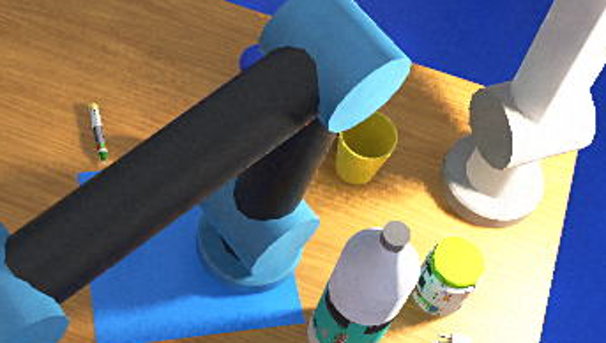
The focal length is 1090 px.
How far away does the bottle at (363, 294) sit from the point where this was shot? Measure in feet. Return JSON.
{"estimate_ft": 4}
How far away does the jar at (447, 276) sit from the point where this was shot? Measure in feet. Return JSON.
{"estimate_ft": 5}
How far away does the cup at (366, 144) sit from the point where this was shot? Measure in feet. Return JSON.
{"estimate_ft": 5}
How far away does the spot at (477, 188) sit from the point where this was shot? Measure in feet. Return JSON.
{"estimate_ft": 5}
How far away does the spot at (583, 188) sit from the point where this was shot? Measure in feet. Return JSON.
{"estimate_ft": 8}
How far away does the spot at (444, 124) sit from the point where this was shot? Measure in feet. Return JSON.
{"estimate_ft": 5}
